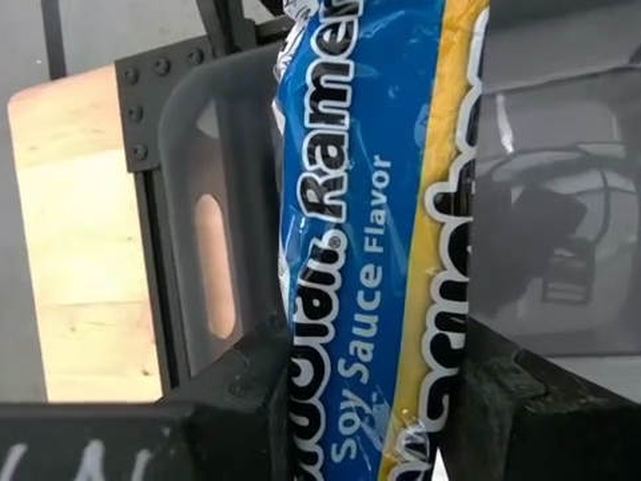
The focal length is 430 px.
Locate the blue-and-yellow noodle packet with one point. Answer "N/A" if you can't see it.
(x=379, y=241)
